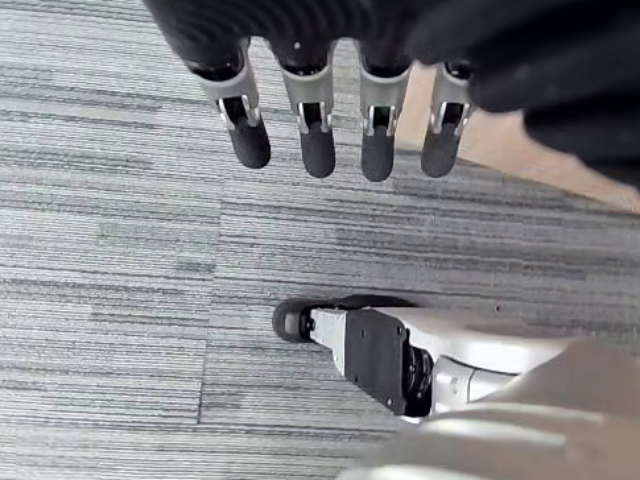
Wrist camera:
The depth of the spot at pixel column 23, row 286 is 52.8 centimeters.
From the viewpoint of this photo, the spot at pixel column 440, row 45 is 6.0 centimeters away.
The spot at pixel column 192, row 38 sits 7.4 centimeters from the camera.
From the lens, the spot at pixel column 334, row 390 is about 50.3 centimeters away.
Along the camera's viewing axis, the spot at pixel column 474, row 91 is 6.3 centimeters out.
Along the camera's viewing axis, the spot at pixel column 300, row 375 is 50.7 centimeters out.
